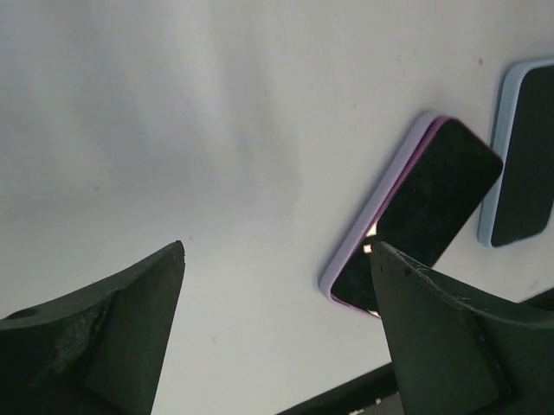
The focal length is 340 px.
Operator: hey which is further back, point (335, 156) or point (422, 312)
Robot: point (335, 156)
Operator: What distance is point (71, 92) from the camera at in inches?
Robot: around 6.1 inches
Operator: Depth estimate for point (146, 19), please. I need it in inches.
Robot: around 6.1 inches
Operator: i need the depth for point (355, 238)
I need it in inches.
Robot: around 9.3 inches
